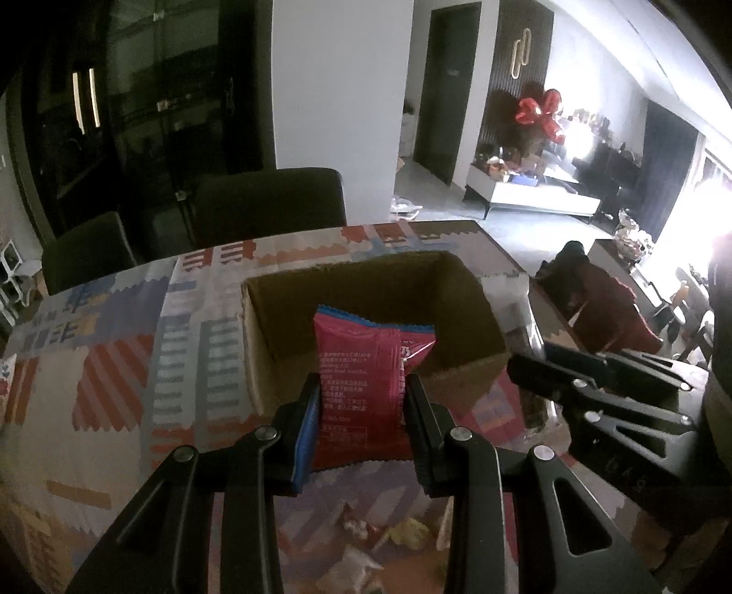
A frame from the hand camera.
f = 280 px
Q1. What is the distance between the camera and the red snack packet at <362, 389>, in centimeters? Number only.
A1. 10.5

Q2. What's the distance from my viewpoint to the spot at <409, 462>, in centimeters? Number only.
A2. 29.1

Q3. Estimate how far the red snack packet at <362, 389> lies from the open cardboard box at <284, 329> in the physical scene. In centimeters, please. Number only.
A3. 23.5

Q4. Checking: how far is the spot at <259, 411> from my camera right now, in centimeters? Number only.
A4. 17.7

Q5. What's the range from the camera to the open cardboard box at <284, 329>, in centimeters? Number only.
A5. 32.1

